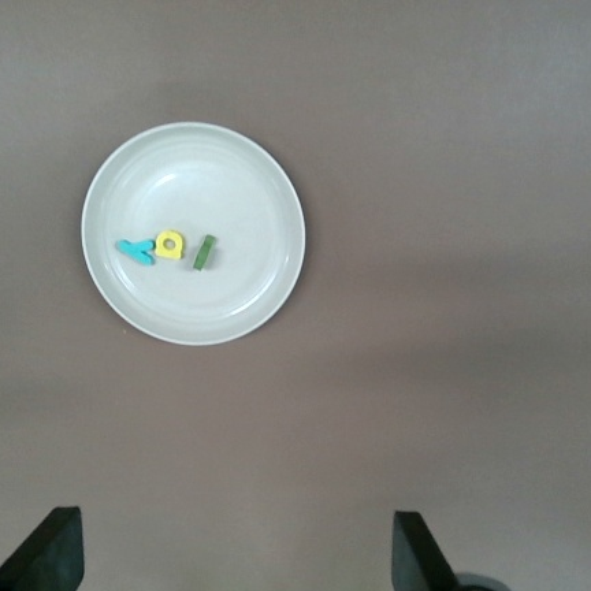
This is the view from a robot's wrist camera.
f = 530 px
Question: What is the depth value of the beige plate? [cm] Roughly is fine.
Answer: Depth: 48 centimeters.

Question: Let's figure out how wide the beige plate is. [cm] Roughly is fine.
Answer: I'd estimate 20 centimeters.

